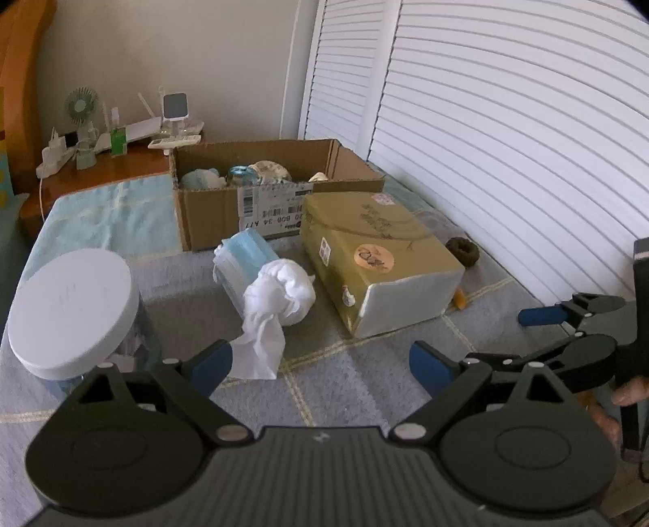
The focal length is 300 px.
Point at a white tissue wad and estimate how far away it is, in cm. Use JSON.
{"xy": [280, 297], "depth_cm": 19.6}
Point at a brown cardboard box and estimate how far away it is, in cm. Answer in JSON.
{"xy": [386, 273], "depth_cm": 20.4}
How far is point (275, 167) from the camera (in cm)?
36.7
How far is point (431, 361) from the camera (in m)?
0.113
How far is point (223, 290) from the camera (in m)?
0.250
